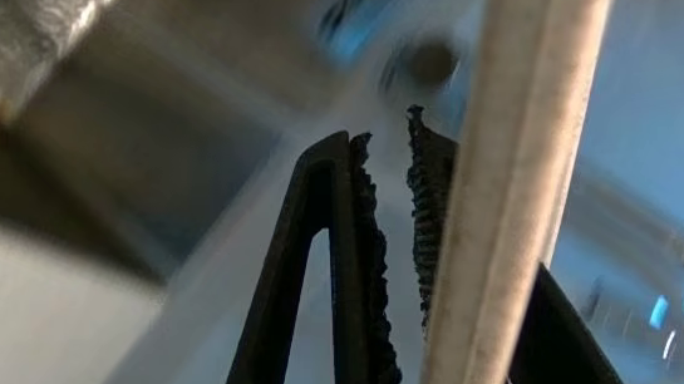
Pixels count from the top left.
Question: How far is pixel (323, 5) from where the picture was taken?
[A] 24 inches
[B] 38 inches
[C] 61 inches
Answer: [A] 24 inches

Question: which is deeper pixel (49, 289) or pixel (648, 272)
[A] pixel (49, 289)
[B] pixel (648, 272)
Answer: [B] pixel (648, 272)

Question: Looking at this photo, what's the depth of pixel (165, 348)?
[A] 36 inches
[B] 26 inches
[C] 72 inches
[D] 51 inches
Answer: [B] 26 inches

